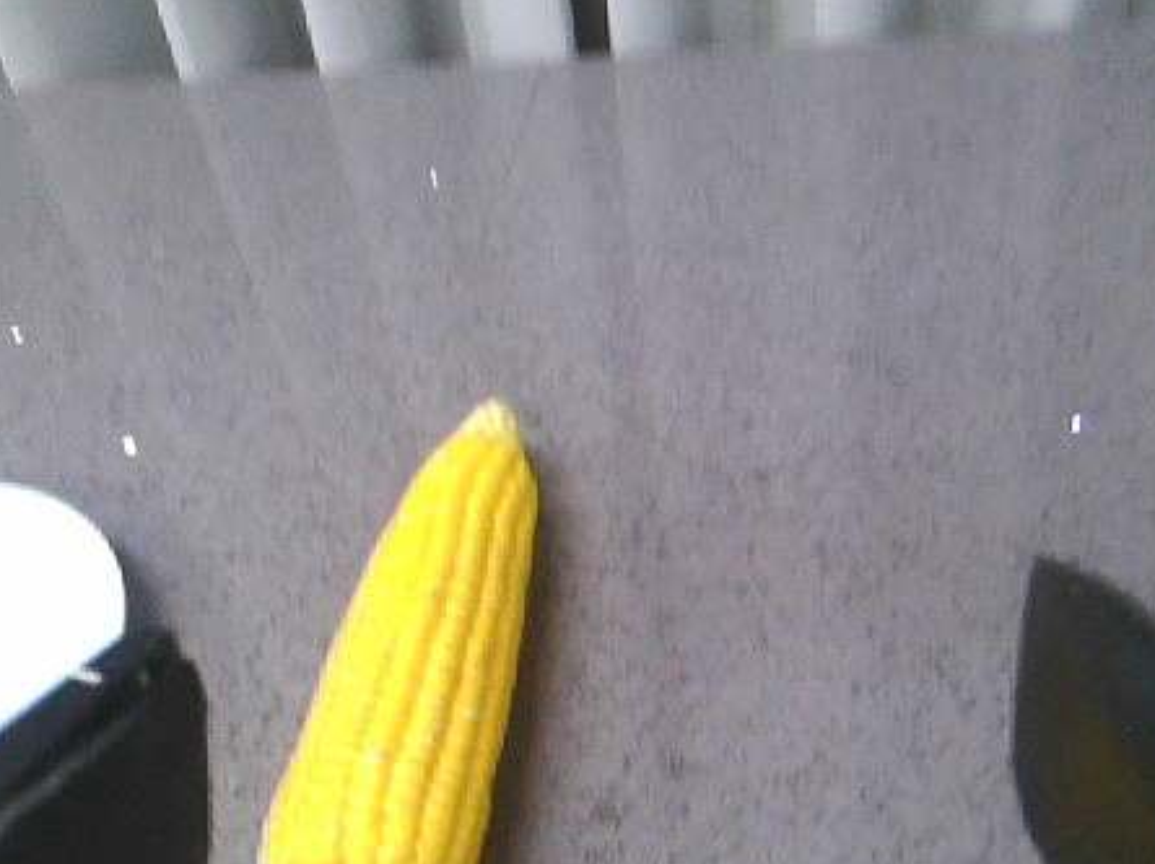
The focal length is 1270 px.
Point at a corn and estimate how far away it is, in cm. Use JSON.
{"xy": [375, 831], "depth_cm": 28.1}
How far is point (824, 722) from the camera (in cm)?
34.4
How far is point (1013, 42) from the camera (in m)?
0.675
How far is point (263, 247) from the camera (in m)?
0.583
